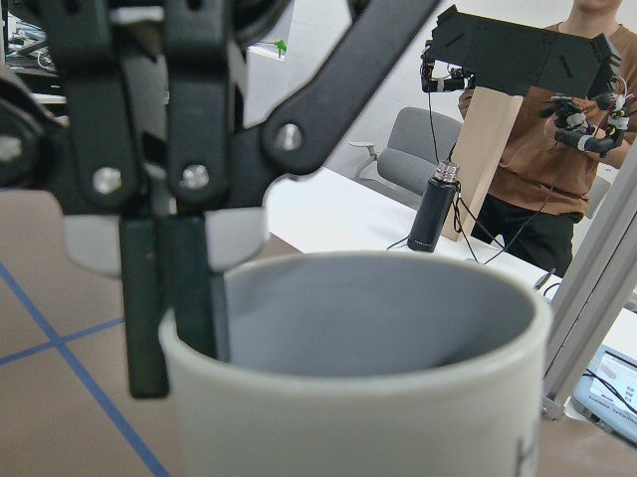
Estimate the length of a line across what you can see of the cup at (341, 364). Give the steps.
Real span ≈ 8.4 cm
Edges: (168, 364), (542, 364)
Apparent span = 542 - 168 = 374 px
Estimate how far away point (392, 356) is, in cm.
16.6
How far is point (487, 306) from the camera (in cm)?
14.8
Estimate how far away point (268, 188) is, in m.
0.119
